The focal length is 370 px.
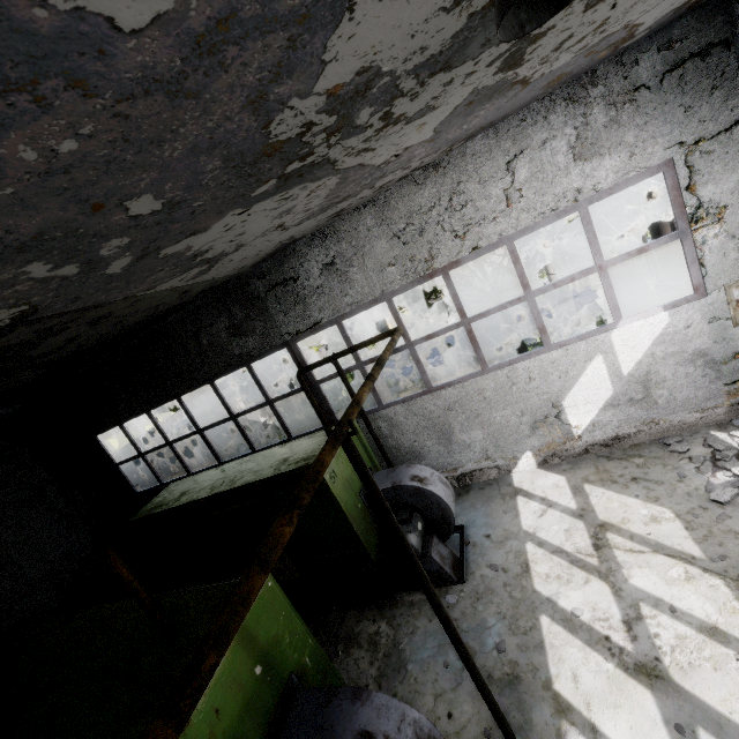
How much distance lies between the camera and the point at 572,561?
6.14 meters

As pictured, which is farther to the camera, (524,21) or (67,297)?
(67,297)

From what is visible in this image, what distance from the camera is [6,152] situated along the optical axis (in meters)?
1.73

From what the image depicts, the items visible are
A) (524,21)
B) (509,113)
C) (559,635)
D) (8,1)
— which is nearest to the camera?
(8,1)

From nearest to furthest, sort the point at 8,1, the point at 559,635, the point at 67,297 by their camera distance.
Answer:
the point at 8,1 < the point at 67,297 < the point at 559,635

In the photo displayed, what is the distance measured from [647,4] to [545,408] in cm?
632

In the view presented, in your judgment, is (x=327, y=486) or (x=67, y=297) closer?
(x=67, y=297)

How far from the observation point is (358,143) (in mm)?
3951

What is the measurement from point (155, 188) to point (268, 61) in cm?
131

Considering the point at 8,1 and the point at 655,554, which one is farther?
the point at 655,554

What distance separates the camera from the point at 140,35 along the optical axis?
149 cm

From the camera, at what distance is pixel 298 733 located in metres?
3.73

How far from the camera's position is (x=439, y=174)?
6898 millimetres

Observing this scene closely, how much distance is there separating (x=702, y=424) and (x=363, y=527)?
706 cm

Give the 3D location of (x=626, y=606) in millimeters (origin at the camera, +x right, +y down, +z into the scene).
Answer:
(3604, 3329, 5184)

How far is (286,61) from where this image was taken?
209 centimetres

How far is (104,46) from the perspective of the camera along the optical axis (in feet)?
4.79

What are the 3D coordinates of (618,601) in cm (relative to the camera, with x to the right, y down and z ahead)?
(357, 332, 530)

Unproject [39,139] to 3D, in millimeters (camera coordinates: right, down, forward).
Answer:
(-1562, -1092, 1751)

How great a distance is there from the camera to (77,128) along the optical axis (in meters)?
1.80

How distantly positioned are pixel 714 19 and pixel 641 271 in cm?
1465

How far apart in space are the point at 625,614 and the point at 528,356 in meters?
4.53

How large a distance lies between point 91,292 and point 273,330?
15.1ft
